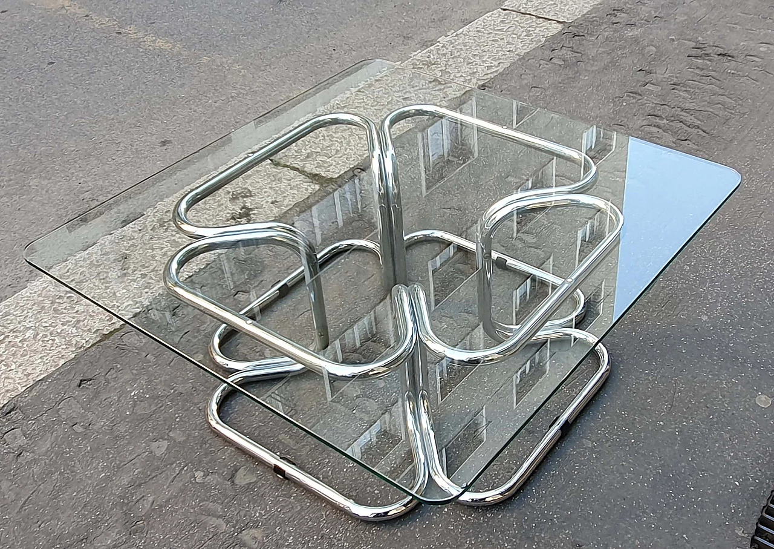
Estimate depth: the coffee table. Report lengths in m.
1.72

